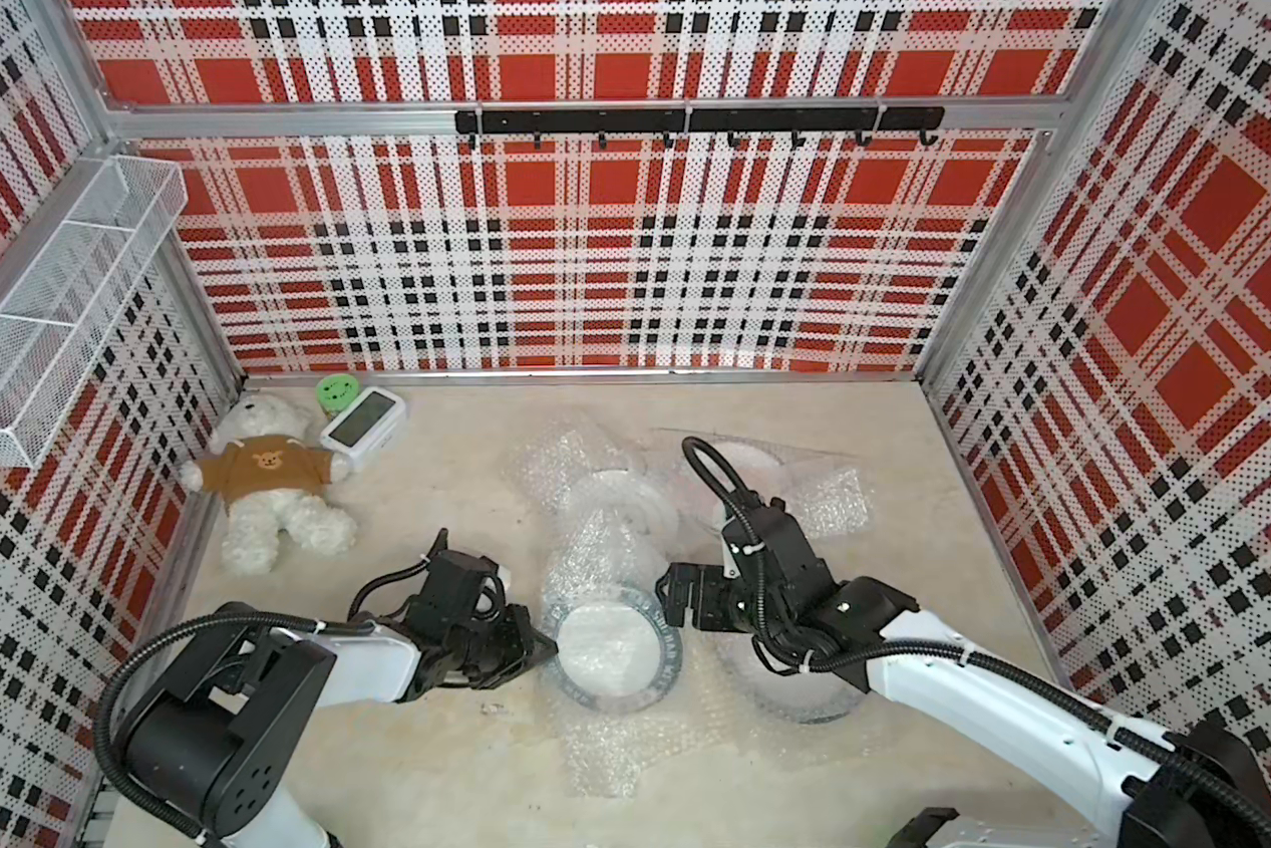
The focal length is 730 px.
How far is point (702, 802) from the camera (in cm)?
82.2
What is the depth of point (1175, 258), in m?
0.79
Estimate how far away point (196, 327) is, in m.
1.14
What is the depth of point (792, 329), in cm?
122.9
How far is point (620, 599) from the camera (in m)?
0.95
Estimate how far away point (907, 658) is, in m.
0.54
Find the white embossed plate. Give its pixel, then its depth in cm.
(612, 524), 93.2 cm
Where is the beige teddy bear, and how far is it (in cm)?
(263, 462), 101.5 cm
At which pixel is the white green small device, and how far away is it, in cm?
(367, 421), 111.3 cm
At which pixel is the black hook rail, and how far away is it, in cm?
(923, 121), 89.5 cm
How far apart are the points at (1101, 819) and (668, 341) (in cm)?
92.7
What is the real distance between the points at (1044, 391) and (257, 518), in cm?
107.0
